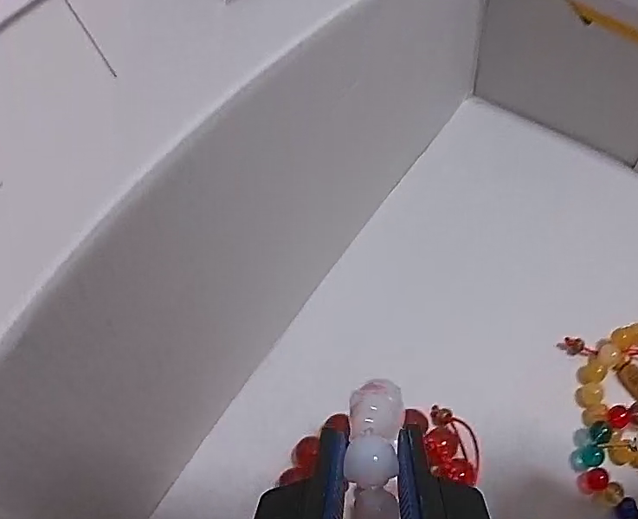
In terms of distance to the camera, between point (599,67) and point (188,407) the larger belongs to point (599,67).
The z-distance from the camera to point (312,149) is 18.9 centimeters.
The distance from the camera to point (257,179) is 16.8 centimeters.
